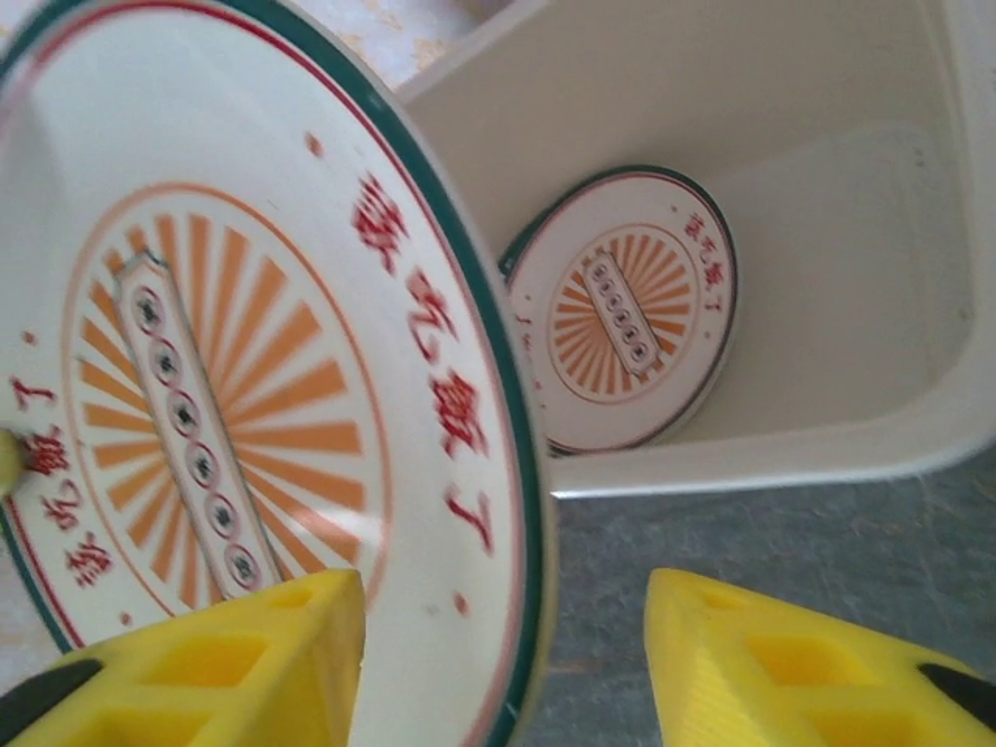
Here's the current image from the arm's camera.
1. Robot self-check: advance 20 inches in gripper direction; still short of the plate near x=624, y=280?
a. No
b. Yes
a
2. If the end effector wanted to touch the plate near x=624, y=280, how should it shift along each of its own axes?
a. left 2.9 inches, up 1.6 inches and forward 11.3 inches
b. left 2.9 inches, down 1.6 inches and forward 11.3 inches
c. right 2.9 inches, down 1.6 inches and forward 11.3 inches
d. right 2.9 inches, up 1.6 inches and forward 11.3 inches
c
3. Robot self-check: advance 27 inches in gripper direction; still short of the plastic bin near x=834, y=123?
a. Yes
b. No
b
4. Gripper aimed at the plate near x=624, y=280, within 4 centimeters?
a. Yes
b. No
b
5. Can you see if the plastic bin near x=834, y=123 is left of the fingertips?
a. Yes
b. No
b
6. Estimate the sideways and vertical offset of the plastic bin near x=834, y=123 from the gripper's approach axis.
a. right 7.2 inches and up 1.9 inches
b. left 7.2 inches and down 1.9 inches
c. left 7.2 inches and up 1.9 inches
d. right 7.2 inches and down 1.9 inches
a
